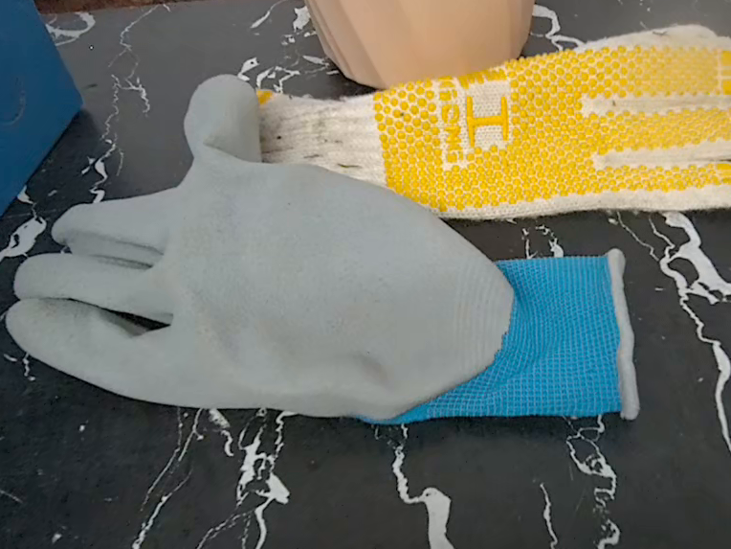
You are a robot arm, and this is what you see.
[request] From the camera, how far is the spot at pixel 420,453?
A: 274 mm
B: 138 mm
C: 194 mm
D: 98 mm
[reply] C
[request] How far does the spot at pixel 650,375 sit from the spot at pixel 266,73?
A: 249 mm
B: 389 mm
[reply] A
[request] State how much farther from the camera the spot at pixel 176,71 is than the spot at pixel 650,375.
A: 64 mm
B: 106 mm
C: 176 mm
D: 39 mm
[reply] C
